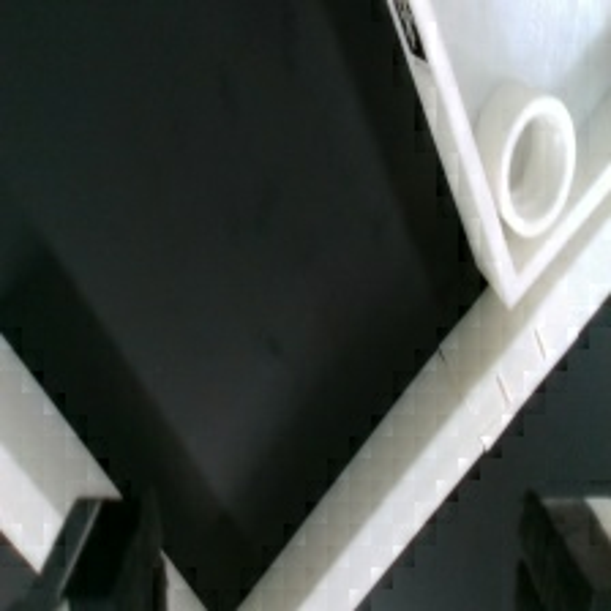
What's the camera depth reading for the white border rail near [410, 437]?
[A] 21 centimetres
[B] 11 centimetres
A
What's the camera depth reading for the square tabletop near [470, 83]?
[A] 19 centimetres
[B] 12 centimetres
A
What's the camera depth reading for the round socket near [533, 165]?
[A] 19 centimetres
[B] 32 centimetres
A
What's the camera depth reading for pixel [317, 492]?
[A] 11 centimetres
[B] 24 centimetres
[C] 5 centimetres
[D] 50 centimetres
B
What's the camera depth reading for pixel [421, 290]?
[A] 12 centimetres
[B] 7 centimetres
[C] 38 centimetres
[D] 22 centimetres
D
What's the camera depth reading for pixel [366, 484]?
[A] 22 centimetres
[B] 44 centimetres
A
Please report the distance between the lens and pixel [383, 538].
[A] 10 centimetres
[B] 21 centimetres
B
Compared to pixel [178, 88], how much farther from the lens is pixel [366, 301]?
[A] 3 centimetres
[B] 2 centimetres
A
